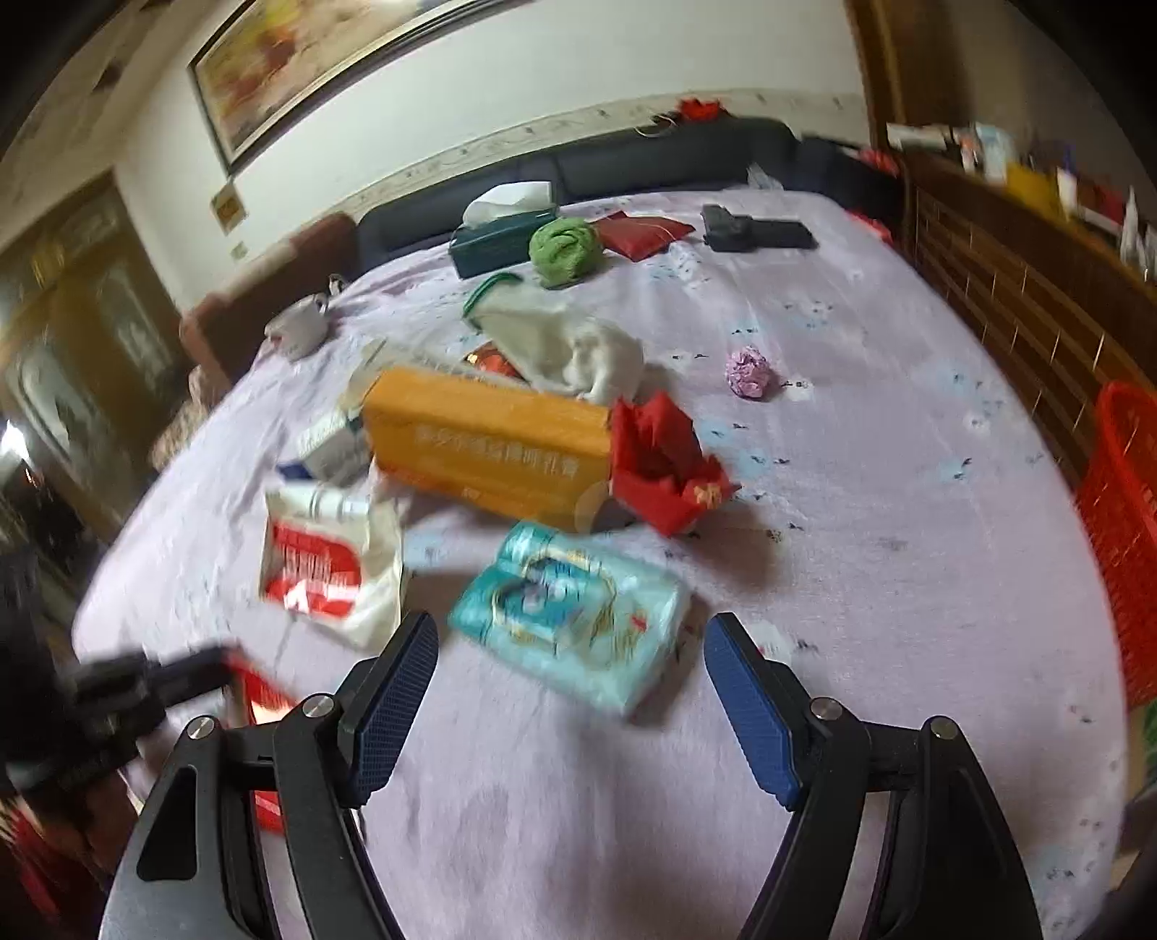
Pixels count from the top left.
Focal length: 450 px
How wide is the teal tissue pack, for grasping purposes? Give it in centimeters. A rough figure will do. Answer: 5cm or so.
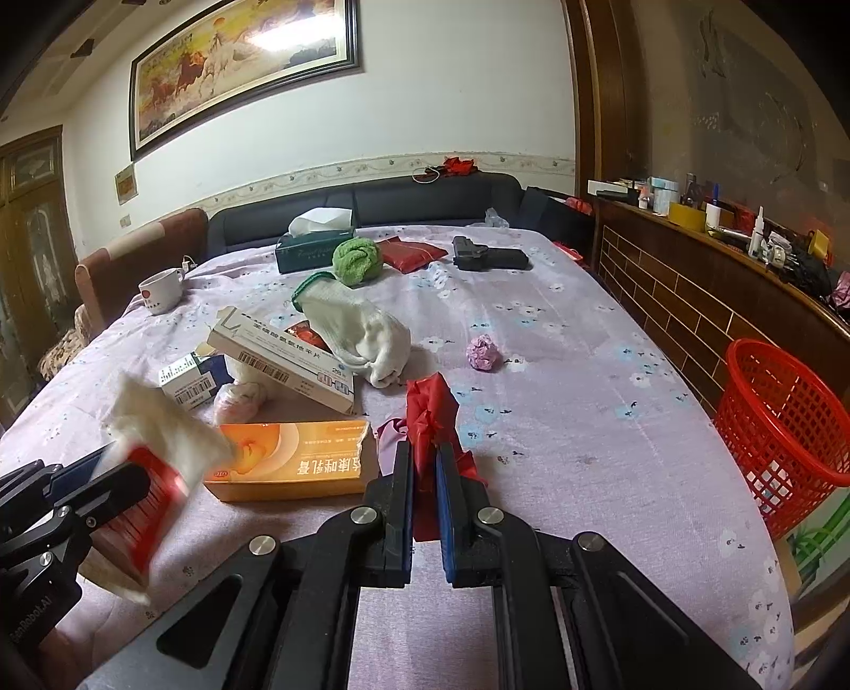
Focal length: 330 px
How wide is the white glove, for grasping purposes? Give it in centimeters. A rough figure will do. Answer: 5cm or so.
